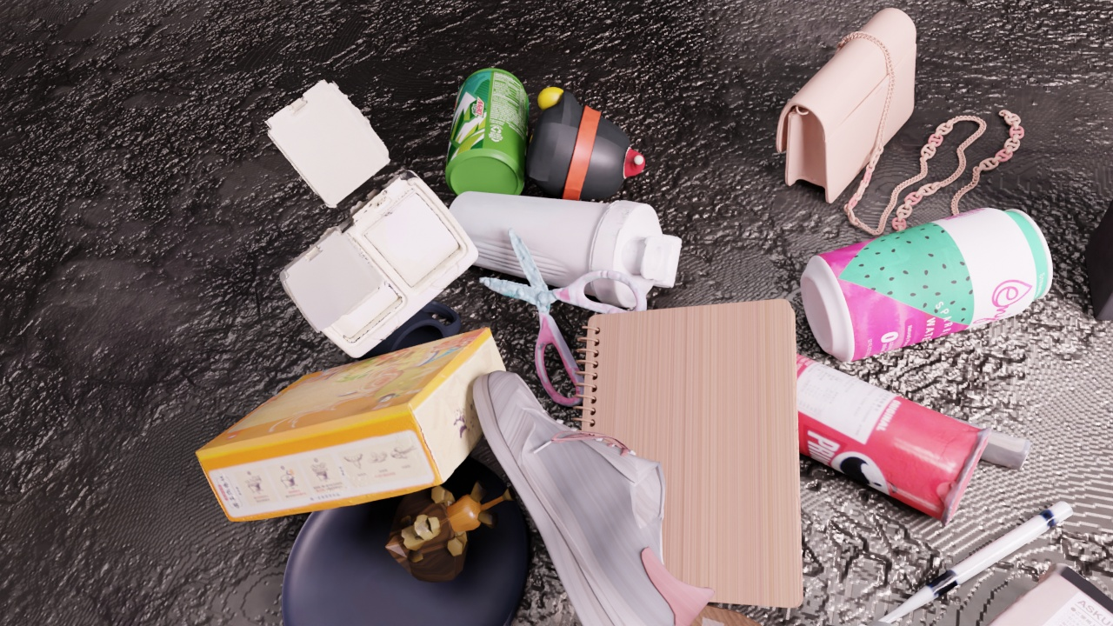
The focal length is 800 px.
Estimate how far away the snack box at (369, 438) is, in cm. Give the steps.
Edge pixels: (196, 453), (504, 369)
Actual size parallel to the image plane ≈ 25.0 cm
Apparent size = √((504 − 196)² + (453 − 369)²) = 319 px
Distance from the camera = focal length × actual size / apparent size = 800 × 25.0 / 319 = 62.7 cm
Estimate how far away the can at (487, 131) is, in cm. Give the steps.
Edge pixels: (492, 68), (483, 192)
Actual size parallel to the image plane ≈ 13.5 cm
Apparent size = √((492 − 483)² + (192 − 68)²) = 124 px
Distance from the camera = focal length × actual size / apparent size = 800 × 13.5 / 124 = 87.1 cm
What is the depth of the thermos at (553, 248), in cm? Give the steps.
Edge pixels: (462, 227), (681, 241)
Actual size parallel to the image plane ≈ 20.5 cm
Apparent size = √((681 − 462)² + (241 − 227)²) = 219 px
Distance from the camera = focal length × actual size / apparent size = 800 × 20.5 / 219 = 74.9 cm
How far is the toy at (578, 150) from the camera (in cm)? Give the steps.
Edge pixels: (525, 163), (644, 163)
Actual size parallel to the image plane ≈ 12.1 cm
Apparent size = 644 − 525 = 119 px
Distance from the camera = focal length × actual size / apparent size = 800 × 12.1 / 119 = 81.3 cm
